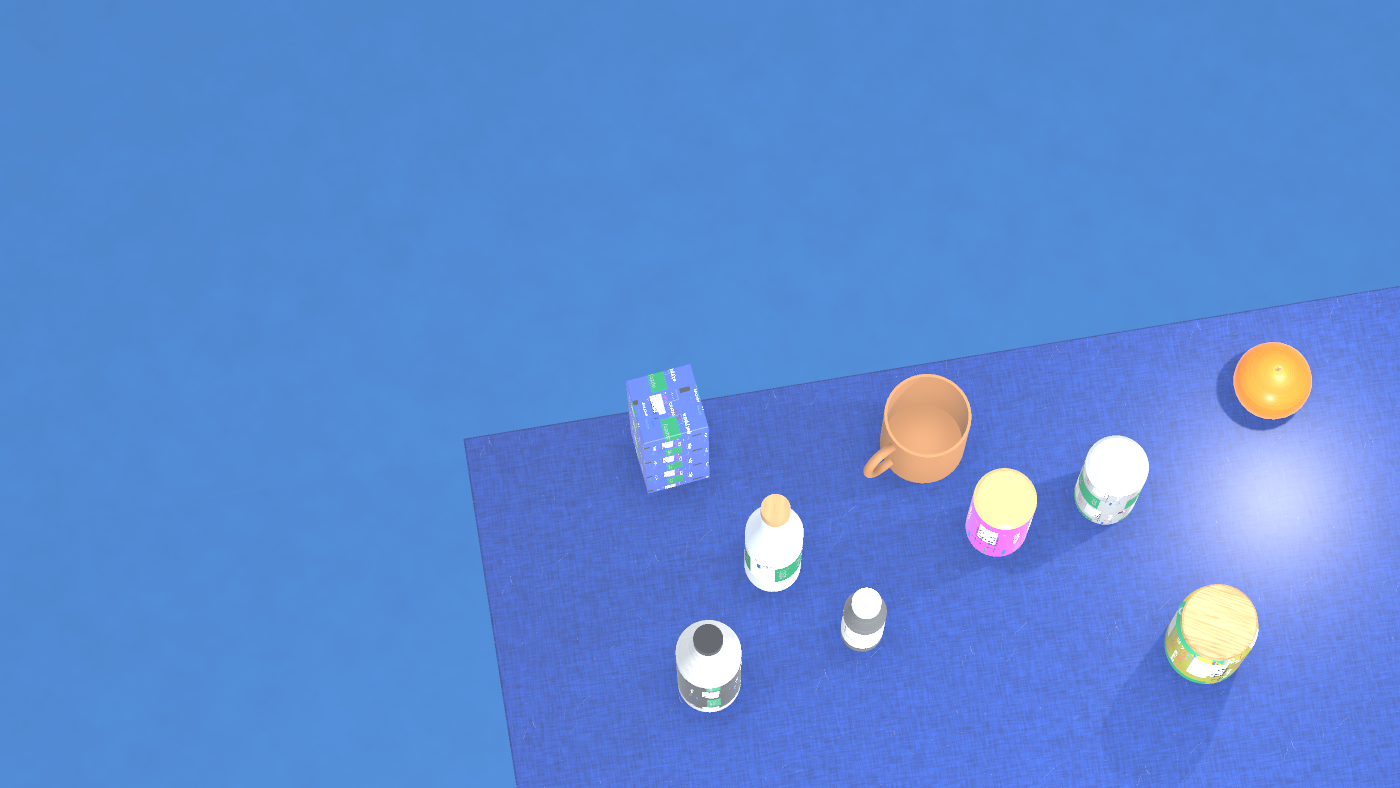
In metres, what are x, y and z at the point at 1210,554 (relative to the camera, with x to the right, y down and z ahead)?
(0.545, 0.171, 3.406)

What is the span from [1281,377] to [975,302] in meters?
1.094

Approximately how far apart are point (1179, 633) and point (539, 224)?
4.879ft

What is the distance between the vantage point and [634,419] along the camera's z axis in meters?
3.300

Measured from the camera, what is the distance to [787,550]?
3.258 meters

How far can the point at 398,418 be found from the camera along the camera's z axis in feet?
14.452

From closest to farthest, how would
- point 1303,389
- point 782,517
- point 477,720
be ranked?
1. point 782,517
2. point 1303,389
3. point 477,720

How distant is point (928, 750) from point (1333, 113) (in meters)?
1.556

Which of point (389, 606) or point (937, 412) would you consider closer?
point (937, 412)

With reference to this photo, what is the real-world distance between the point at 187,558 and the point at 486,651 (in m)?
0.430

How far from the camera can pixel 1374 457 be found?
11.274 ft

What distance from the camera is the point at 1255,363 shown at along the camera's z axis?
339.5cm

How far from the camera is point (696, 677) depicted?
322.0 cm

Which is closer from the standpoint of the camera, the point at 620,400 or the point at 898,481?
the point at 898,481

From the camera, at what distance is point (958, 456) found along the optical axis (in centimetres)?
339.3

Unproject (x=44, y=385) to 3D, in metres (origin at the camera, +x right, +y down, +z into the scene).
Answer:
(-0.909, -0.012, 4.423)

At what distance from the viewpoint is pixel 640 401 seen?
3.261 meters

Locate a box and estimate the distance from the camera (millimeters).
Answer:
(668, 428), 3252 millimeters
